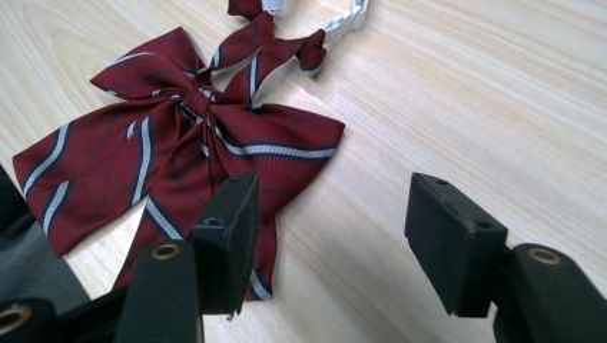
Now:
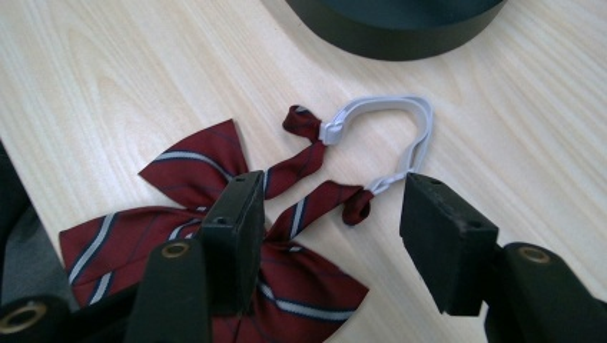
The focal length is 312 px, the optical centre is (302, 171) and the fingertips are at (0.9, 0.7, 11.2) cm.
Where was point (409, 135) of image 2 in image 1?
out of view
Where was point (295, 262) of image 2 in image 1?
[259, 116]
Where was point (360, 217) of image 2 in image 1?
[317, 61]
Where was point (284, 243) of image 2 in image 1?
[244, 105]
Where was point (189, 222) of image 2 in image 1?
[147, 111]
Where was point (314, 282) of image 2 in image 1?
[282, 127]
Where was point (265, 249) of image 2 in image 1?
[225, 112]
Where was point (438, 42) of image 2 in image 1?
out of view
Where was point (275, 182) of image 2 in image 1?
[228, 54]
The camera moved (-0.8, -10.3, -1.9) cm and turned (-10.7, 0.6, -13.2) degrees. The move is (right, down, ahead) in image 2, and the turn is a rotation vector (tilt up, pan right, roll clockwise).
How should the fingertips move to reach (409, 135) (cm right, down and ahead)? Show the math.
Same point in image 1: out of view, so can't triangulate
Depth ≈ 17.7 cm
Right of the camera = (x - centre x) × depth / focal length = (409 - 302) × 17.7 / 312 = 6.1 cm
Down from the camera = (y - centre y) × depth / focal length = (135 - 171) × 17.7 / 312 = -2.0 cm
Offset = (right, down, depth) - fingertips = (6.1, -2.0, 17.7) - (0.9, 0.7, 11.2) = (5.2, -2.7, 6.5) cm
Between the fingers? no
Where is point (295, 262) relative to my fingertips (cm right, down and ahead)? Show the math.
Same point in image 1: (259, 116)
Lens distortion: small
Corrected for the turn = (259, 116) rotated by (10.7, -0.6, 13.2) degrees = (275, 44)
Parallax in y = 44 - 262 = -218 px
Pixels from centre = 44 - 171 = -127 px
Depth = (focal length × move down - pixels from centre × move ahead) / parallax = (312 × (-10.3) - (-127) × (-1.9)) / (-218) = (-3213.6 - 241.3) / (-218) = -3454.9 / (-218) = 15.8 cm
Right of the camera = (x - centre x) × depth / focal length = (295 - 302) × 15.8 / 312 = -0.4 cm
Down from the camera = (y - centre y) × depth / focal length = (262 - 171) × 15.8 / 312 = 4.6 cm
Offset = (right, down, depth) - fingertips = (-0.4, 4.6, 15.8) - (0.9, 0.7, 11.2) = (-1.3, 3.9, 4.6) cm
Between the fingers? no
